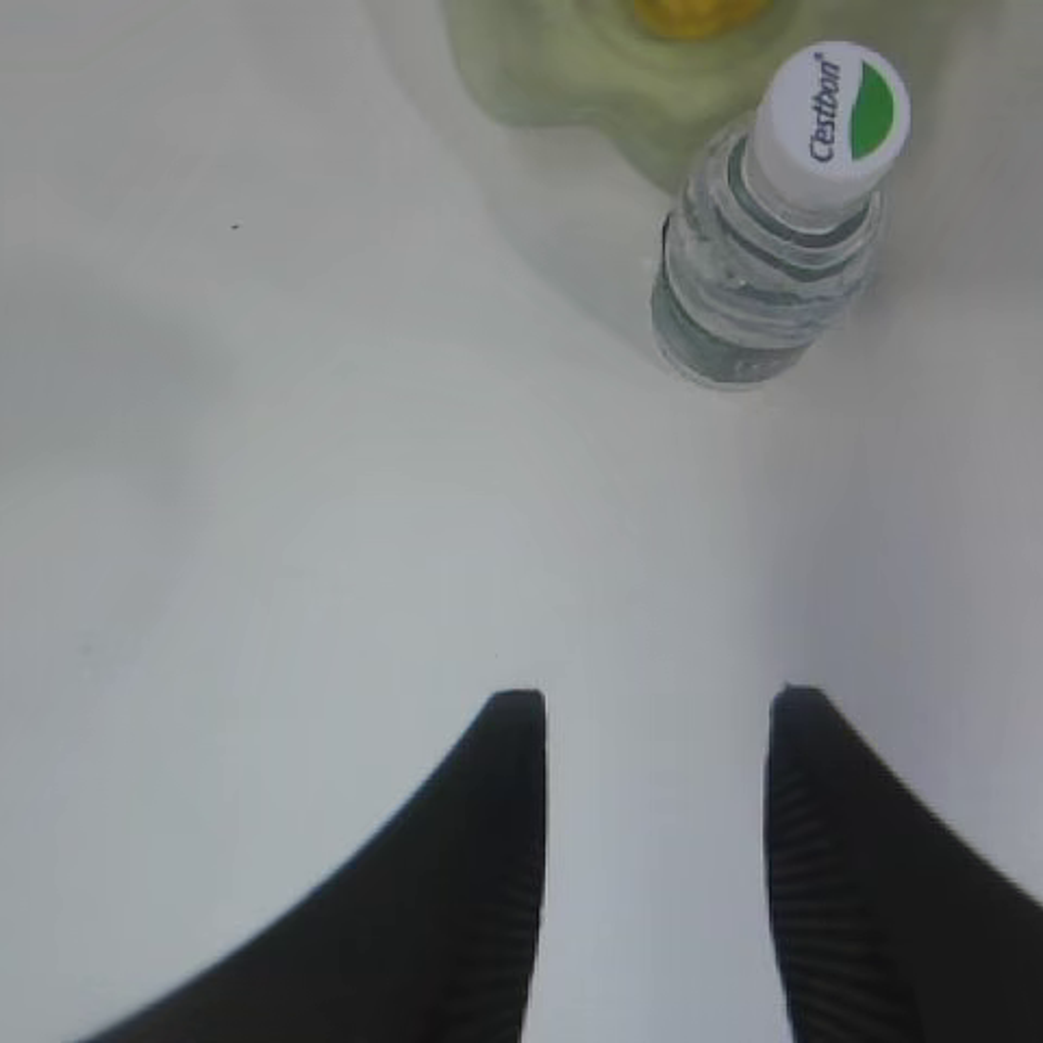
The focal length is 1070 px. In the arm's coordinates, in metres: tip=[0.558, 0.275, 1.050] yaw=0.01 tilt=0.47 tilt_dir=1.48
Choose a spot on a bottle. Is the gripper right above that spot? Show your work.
Bottle: at (772, 229)
Going straight down, the gripper lands at: (607, 659)
Error right in the image ≈ 0.036 m
Error up in the image ≈ 0.113 m
Image right, in the arm's axes = (cos(yaw), sin(yaw)) = (cos(0.01), sin(0.01)) = (1.000, 0.010)
Image up, in the arm's axes = (-sin(yaw), cos(yaw)) = (-0.010, 1.000)
Move = error right × image right + error up × image up = 0.036 × (1.000, 0.010) + 0.113 × (-0.010, 1.000) = (0.035, 0.113) m
New position = tip + move = (0.558, 0.275) + (0.035, 0.113) = (0.593, 0.388) m
Length of the move = √(0.035² + 0.113²) = 0.118 m
Lined up (within 0.02 m)? 0.118 ≥ 0.02, so no
